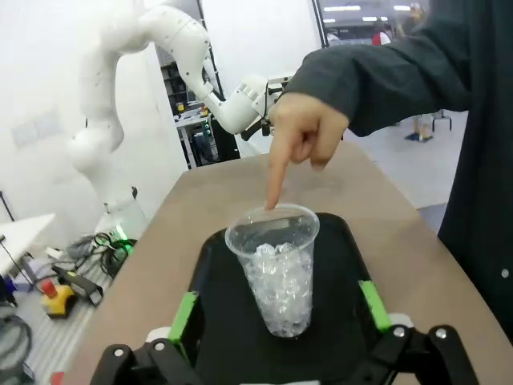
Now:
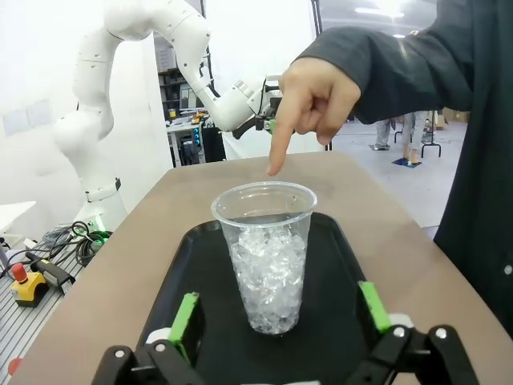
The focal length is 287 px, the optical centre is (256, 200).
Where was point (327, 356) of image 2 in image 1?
[336, 355]
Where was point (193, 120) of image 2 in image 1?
[202, 113]
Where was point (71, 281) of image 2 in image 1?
[99, 291]
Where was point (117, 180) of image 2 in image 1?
[133, 188]
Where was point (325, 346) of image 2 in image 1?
[334, 346]
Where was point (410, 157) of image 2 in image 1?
[421, 132]
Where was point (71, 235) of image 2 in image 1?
[94, 245]
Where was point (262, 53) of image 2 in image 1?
[264, 41]
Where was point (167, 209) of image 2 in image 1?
[185, 216]
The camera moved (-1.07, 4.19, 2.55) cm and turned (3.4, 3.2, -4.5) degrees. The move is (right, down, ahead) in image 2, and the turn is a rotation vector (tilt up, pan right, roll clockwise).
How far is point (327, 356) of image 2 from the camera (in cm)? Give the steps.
In image 1: (336, 355)
Lens distortion: too large to triangulate
Depth ≈ 25.1 cm
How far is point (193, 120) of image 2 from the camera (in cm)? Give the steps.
In image 1: (202, 113)
Lens distortion: small
With the camera's turn undone = (202, 113) rotated by (-3.4, -3.2, 4.5) degrees = (193, 126)
Disparity in y = 126 − 120 = 6 px, too small to triangulate
Depth ≈ 274.1 cm
